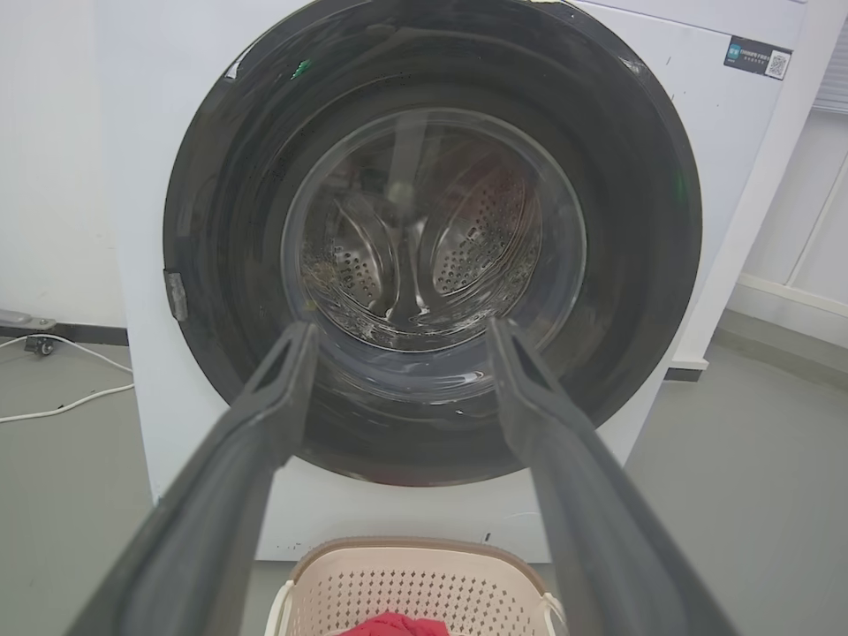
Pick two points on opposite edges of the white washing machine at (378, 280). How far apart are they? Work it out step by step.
Actual span ~ 55.2 cm
Edge pixels: (124, 280), (702, 280)
Span in the image = 702 - 124 = 578 px
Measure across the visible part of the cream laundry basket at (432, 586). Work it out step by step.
Actual span ~ 29.1 cm
Edge pixels: (283, 586), (544, 586)
Span in the image = 544 - 283 = 261 px
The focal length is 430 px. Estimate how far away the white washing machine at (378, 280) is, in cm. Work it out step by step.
Distance from the camera = focal length * actual span / span in the image = 430 * 55.2 / 578 = 41.1 cm
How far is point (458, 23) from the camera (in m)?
0.318
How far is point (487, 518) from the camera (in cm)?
59.5
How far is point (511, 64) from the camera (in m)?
0.335
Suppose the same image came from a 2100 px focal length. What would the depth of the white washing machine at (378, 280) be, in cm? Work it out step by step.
Distance from the camera = focal length * actual span / span in the image = 2100 * 55.2 / 578 = 200.6 cm
